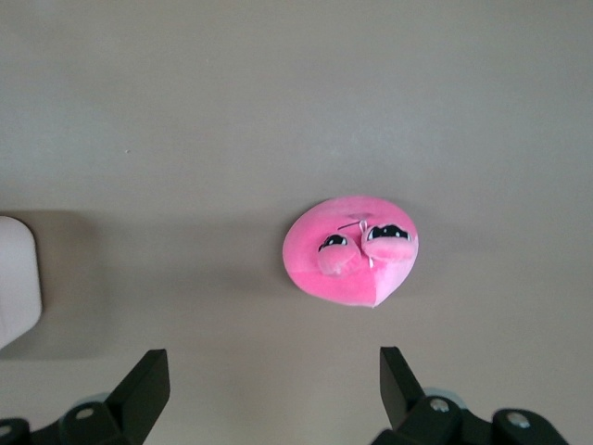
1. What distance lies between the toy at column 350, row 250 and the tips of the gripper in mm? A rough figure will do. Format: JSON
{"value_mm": 235}
